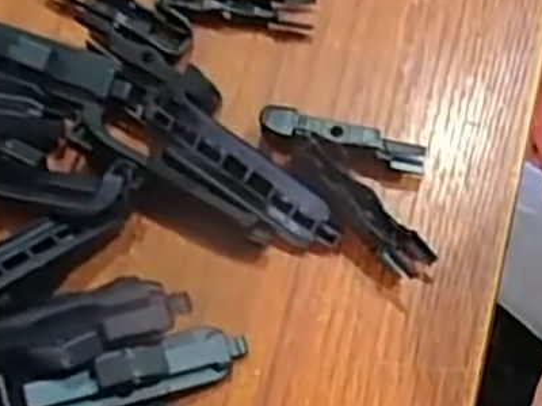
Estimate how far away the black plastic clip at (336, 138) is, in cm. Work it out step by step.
Edge pixels: (258, 116), (426, 162)
Physical span: about 5.9 cm
Apparent span = sqrt((426 - 258)^2 + (162 - 116)^2) = 174 px
Focal length: about 860 px
Distance from the camera = focal length * physical span / apparent span = 860 * 5.9 / 174 = 29.2 cm
